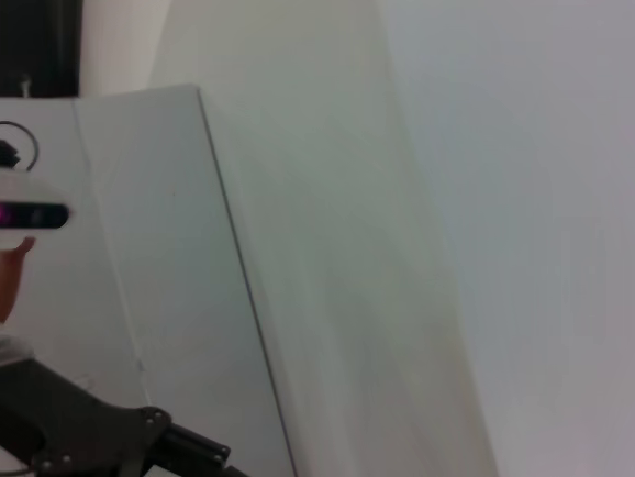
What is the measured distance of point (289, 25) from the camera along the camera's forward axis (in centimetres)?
122.2

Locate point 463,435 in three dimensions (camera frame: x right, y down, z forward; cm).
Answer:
(20.2, 27.4, 92.3)

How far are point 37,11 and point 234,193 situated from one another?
2851 mm

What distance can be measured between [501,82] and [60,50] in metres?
3.721

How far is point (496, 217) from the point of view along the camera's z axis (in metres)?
0.697

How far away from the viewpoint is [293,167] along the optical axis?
1.320 m

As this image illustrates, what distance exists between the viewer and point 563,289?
0.624 metres

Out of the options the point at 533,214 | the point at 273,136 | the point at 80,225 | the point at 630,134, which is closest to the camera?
the point at 630,134

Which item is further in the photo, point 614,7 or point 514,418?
point 514,418

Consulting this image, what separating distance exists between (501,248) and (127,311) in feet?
3.962

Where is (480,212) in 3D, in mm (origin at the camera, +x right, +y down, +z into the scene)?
(177, -28, 720)

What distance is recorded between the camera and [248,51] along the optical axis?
1436mm

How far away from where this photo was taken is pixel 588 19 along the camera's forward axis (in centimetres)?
55.7

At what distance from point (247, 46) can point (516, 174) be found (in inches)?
36.00

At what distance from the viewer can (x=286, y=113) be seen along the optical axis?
1306 millimetres

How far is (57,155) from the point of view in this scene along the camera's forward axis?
1.724 metres

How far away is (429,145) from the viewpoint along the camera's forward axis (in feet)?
2.602

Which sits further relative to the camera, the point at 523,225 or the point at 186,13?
the point at 186,13

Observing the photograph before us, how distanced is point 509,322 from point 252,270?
104.4 centimetres

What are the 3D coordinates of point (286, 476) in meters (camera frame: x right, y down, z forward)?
(-0.079, 0.604, 1.686)

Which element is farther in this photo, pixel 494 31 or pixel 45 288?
pixel 45 288

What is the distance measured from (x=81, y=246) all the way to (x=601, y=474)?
138.5cm

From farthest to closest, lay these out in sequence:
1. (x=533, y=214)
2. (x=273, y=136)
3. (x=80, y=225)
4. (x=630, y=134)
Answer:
(x=80, y=225) → (x=273, y=136) → (x=533, y=214) → (x=630, y=134)
